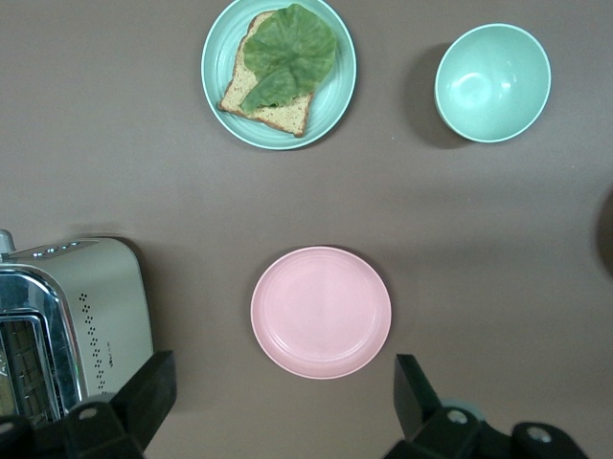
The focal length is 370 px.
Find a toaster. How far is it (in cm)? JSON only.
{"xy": [75, 329], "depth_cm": 38.8}
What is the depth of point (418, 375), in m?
0.131
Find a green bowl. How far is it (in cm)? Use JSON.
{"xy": [492, 83], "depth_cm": 47.6}
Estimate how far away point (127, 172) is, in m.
0.526
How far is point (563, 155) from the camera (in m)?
0.497
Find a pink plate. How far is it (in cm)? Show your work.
Position in the image: (320, 301)
Edges: (251, 312), (390, 312)
Apparent size = 390 − 251 = 139 px
True size ≈ 19.9 cm
Depth = focal length × true size / apparent size = 370 × 19.9 / 139 = 53.0 cm
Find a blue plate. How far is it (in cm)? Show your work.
Position in the image: (335, 91)
Edges: (202, 75), (355, 75)
Apparent size = 355 − 202 = 153 px
True size ≈ 19.9 cm
Depth = focal length × true size / apparent size = 370 × 19.9 / 153 = 48.1 cm
